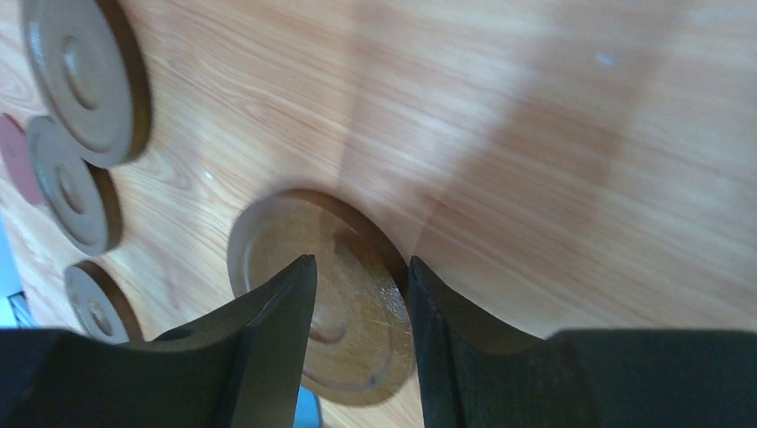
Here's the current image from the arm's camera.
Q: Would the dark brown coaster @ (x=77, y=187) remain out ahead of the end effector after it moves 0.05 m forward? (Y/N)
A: Y
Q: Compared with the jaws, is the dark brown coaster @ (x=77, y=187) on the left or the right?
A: left
